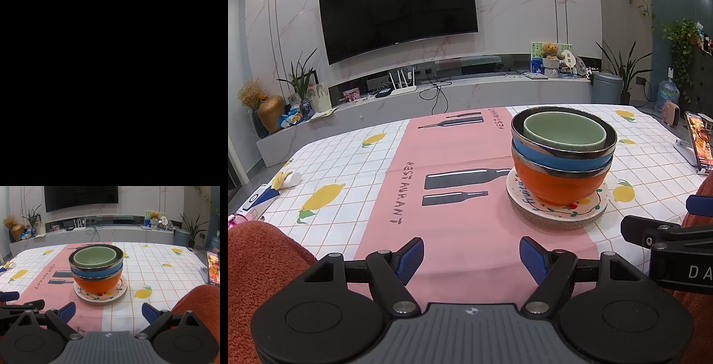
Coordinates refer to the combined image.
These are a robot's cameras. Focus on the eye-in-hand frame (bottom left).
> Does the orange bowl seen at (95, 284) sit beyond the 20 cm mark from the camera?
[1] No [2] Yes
[2] Yes
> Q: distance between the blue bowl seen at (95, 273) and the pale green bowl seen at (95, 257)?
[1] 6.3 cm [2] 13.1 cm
[1] 6.3 cm
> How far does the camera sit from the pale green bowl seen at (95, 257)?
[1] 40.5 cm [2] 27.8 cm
[2] 27.8 cm
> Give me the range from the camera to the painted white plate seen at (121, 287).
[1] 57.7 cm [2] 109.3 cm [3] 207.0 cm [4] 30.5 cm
[4] 30.5 cm
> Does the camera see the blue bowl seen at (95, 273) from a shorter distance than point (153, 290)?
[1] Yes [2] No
[1] Yes
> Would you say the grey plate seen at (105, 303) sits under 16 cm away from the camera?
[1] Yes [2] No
[2] No
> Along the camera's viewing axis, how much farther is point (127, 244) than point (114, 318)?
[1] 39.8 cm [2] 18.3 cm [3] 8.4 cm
[1] 39.8 cm
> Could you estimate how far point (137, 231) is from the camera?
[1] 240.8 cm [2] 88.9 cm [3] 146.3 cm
[3] 146.3 cm
